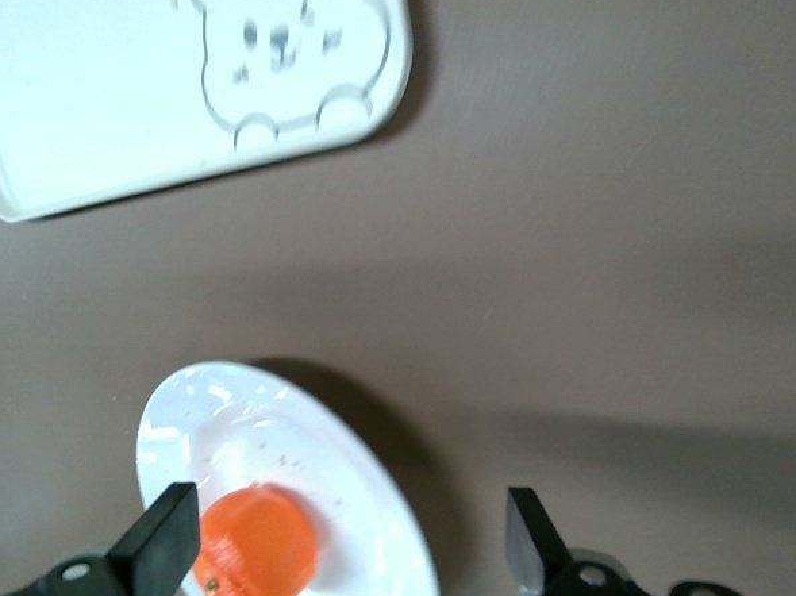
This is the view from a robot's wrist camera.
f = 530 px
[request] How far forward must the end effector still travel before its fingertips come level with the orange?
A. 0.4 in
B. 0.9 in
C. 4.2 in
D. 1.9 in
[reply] C. 4.2 in
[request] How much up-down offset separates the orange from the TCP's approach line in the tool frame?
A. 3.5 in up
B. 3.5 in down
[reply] B. 3.5 in down
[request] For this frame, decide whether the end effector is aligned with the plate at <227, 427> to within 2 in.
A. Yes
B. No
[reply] B. No
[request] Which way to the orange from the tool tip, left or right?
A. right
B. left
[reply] B. left
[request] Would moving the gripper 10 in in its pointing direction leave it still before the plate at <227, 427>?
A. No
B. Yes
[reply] A. No
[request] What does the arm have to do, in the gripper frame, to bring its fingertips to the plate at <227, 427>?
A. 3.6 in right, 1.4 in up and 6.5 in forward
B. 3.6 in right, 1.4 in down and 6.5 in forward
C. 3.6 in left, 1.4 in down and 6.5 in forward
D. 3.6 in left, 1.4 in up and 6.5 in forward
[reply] C. 3.6 in left, 1.4 in down and 6.5 in forward
